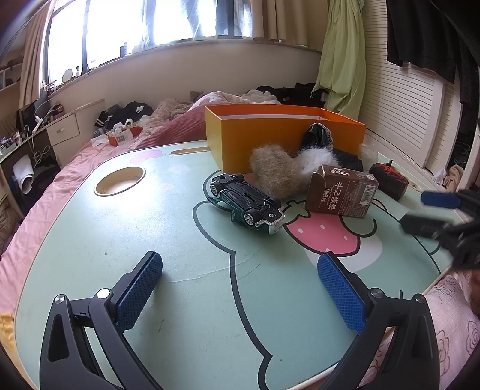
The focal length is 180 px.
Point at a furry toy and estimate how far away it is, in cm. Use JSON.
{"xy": [278, 171], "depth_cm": 15.8}
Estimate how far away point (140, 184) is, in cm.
20.4
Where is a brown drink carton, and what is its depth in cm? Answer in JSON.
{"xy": [342, 192], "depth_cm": 14.3}
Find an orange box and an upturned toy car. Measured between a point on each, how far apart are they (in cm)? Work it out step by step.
Orange box: at (285, 135), depth ≈ 20.9 cm
Upturned toy car: at (246, 202), depth ≈ 13.6 cm
Offset in the image plane ≈ 9.6 cm
Depth offset = 20.9 - 13.6 = 7.3 cm
Total distance = √(offset in the image plane² + depth offset²) = √(9.6² + 7.3²) = 12.1 cm
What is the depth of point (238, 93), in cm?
124.0
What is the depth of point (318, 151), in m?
0.167
